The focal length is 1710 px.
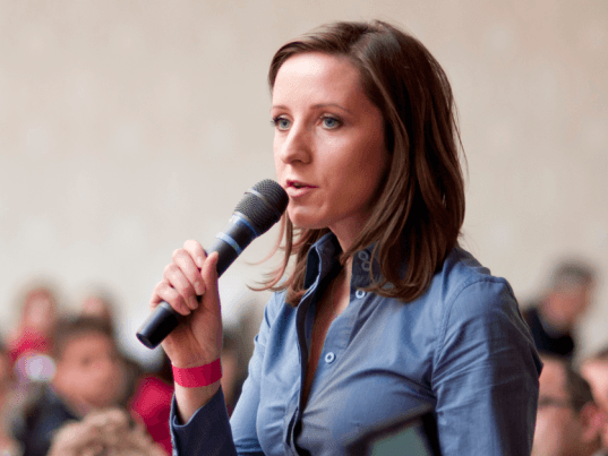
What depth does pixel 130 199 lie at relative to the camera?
14.2 m

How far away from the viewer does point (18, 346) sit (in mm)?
9887

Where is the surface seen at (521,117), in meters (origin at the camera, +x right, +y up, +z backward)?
(1.74, 0.89, -13.68)

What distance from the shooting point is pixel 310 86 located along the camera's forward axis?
2221 millimetres

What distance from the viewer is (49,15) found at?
14395 millimetres

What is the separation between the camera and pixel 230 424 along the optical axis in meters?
2.45

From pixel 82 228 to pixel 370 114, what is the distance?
12180mm

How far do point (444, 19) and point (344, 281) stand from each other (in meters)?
11.6

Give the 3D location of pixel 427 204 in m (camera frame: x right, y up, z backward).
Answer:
(0.16, 0.03, -2.20)

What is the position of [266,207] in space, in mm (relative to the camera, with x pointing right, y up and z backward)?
(-52, 28, -2353)

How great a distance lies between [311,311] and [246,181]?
1160 centimetres

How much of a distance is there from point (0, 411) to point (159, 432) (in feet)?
2.04

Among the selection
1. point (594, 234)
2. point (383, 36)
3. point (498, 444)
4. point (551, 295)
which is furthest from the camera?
point (594, 234)

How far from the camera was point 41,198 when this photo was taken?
47.0 feet

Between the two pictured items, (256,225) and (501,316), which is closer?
(501,316)

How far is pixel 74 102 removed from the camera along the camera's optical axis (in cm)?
1434

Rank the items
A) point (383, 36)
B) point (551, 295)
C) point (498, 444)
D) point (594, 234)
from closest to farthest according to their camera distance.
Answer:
point (498, 444), point (383, 36), point (551, 295), point (594, 234)

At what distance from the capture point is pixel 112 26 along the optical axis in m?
14.3

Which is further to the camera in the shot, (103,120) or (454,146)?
(103,120)

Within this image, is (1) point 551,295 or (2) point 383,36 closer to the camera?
(2) point 383,36

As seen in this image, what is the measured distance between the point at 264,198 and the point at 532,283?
444 inches

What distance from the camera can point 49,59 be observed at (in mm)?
14411

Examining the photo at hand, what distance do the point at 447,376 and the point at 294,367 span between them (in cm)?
37
